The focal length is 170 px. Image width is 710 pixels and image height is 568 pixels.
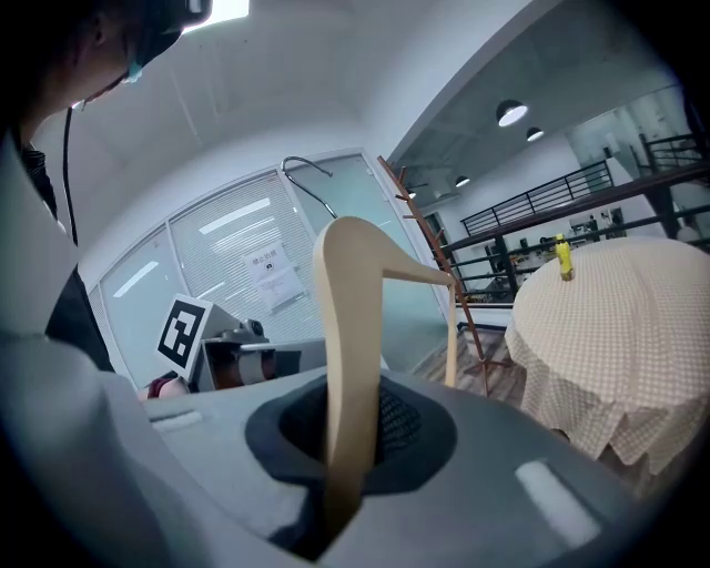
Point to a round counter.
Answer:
[611, 332]

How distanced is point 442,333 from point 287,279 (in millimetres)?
1820

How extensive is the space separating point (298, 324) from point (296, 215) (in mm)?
945

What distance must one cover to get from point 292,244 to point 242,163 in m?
1.042

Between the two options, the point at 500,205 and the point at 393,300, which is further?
the point at 500,205

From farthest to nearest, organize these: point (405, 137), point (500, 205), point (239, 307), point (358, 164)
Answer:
point (500, 205)
point (358, 164)
point (405, 137)
point (239, 307)

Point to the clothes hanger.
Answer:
(348,332)

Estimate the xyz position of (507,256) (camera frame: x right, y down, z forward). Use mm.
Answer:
(1345, -245, 1184)

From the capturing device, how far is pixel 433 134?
136.26 inches

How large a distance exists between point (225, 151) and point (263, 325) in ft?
5.996

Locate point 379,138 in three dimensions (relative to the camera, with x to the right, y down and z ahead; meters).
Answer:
(0.281, -1.721, 1.598)

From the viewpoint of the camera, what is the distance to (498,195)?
16.279 ft

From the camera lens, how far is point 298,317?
52.19 inches

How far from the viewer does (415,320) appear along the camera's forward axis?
5.762 feet

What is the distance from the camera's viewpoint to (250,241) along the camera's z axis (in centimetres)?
124.0

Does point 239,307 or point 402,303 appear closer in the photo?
point 239,307

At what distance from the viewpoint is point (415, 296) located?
5.816 ft

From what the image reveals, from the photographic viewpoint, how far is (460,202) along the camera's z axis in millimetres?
6551

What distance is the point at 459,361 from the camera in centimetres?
145.2
